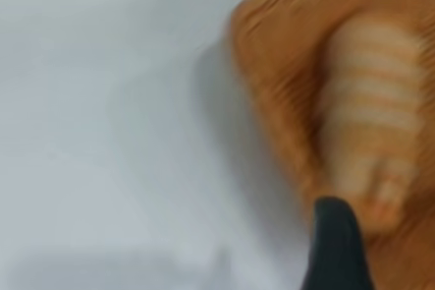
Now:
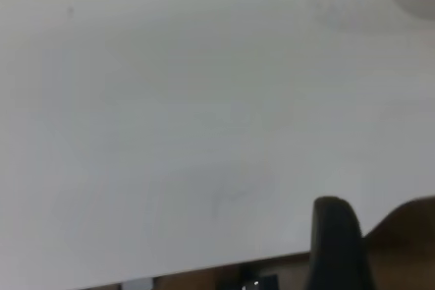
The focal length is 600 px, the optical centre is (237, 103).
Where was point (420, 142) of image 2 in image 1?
out of view
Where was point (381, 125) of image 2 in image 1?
out of view
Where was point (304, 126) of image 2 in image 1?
out of view
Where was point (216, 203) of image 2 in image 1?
out of view
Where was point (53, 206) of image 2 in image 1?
out of view
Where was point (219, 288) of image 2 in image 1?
out of view
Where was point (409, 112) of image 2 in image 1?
out of view
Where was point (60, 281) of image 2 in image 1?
out of view
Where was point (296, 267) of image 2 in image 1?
out of view
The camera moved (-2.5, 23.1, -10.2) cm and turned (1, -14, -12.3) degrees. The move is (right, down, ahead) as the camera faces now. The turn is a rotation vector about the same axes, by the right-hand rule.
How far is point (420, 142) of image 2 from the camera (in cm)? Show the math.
Same point in image 1: out of view, so can't triangulate
Estimated depth ≈ 44.7 cm
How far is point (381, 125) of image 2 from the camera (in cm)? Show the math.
Same point in image 1: out of view, so can't triangulate
Estimated depth ≈ 45.0 cm
